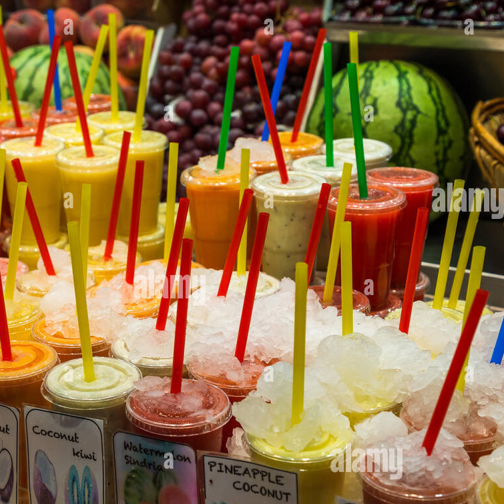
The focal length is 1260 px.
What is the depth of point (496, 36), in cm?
193.6
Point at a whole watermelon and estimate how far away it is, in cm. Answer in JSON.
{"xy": [404, 115], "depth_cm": 209.4}
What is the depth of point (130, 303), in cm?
137.0
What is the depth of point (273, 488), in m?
1.075
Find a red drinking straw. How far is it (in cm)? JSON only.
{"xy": [454, 370], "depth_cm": 100.6}
